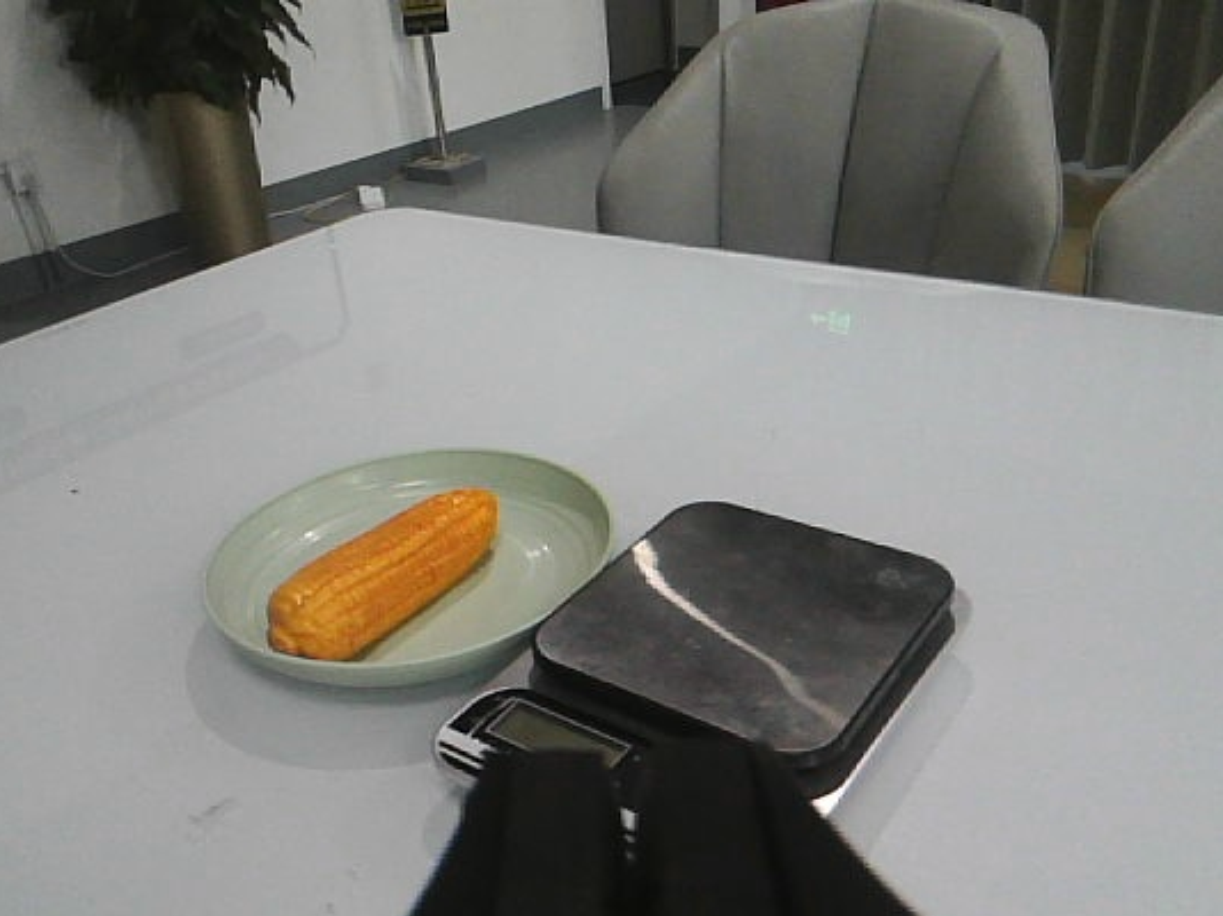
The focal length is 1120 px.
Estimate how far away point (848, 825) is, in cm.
40.7
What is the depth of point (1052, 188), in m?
1.024
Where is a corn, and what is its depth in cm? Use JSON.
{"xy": [372, 582], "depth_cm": 50.1}
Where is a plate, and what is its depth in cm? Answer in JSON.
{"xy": [550, 548], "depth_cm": 57.3}
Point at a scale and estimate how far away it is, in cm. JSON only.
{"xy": [775, 630], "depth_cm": 44.8}
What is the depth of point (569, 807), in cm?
9.9
